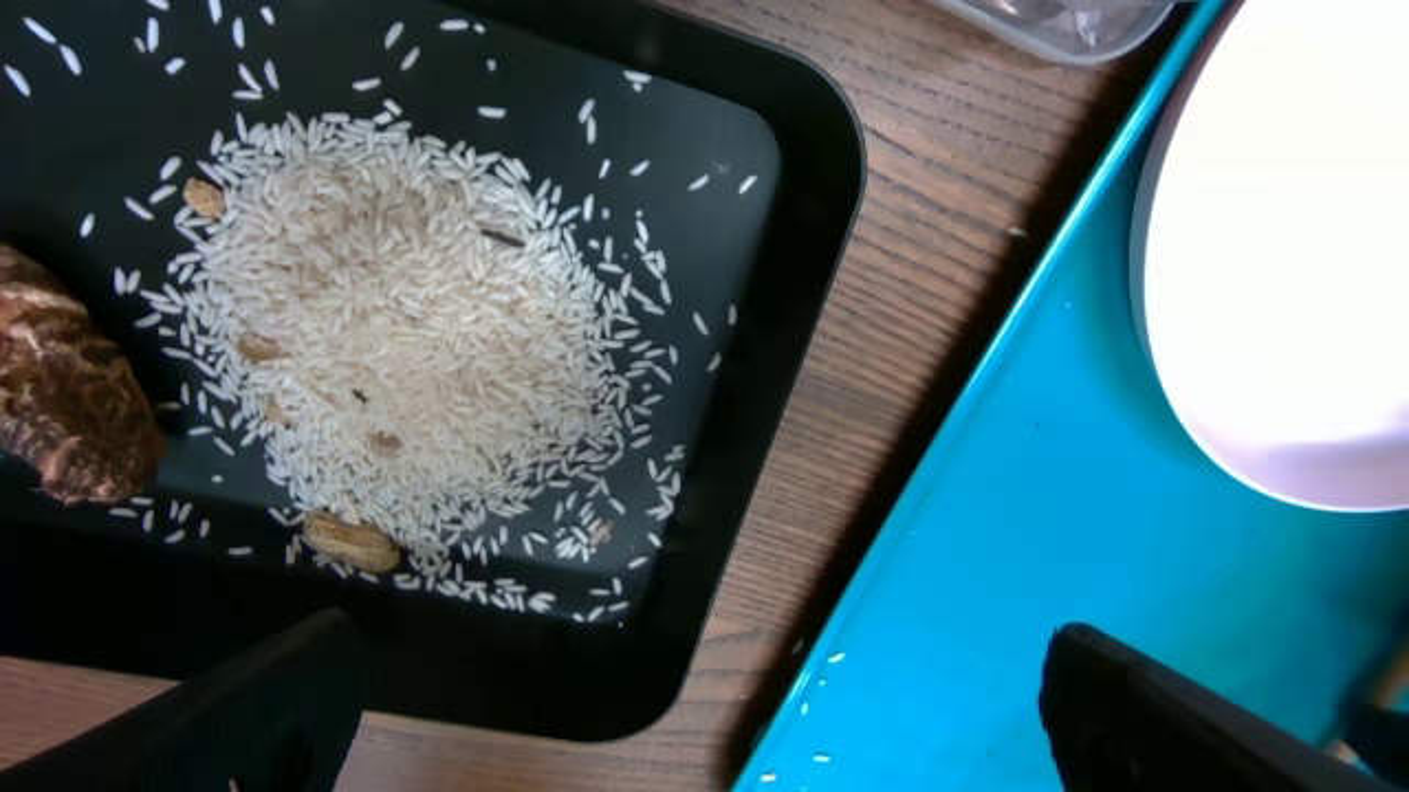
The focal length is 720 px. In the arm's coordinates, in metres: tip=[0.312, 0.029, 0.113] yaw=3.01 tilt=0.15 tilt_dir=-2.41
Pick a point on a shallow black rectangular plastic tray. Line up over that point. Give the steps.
Shallow black rectangular plastic tray: pixel (124, 603)
Spot straight below the gripper: (663, 380)
Offset right in the picture ≈ -0.154 m
Offset up in the picture ≈ -0.059 m
Picture right, in the arm's axes = (cos(yaw), sin(yaw)) = (cos(3.01), sin(3.01)) = (-0.991, 0.131)
Picture up, in the arm's axes = (-sin(yaw), cos(yaw)) = (-0.131, -0.991)
Move = offset right · picture right + offset up · picture up = -0.154 · (-0.991, 0.131) + (-0.059) · (-0.131, -0.991) = (0.160, 0.038) m
New position = tip + move = (0.312, 0.029) + (0.160, 0.038) = (0.472, 0.067) m
Distance to move = √(0.160² + 0.038²) = 0.164 m
Lined up to begin with (within 0.02 m)? 0.164 ≥ 0.02, so no
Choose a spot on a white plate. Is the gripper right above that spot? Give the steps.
White plate: pixel (1273, 278)
Spot straight below the gripper: (663, 380)
Offset right in the picture ≈ 0.180 m
Offset up in the picture ≈ 0.029 m
Picture right, in the arm's axes = (cos(yaw), sin(yaw)) = (cos(3.01), sin(3.01)) = (-0.991, 0.131)
Picture up, in the arm's axes = (-sin(yaw), cos(yaw)) = (-0.131, -0.991)
Move = offset right · picture right + offset up · picture up = 0.180 · (-0.991, 0.131) + 0.029 · (-0.131, -0.991) = (-0.182, -0.005) m
New position = tip + move = (0.312, 0.029) + (-0.182, -0.005) = (0.130, 0.024) m
Distance to move = √((-0.182)² + (-0.005)²) = 0.182 m
Lined up (within 0.02 m)? 0.182 ≥ 0.02, so no
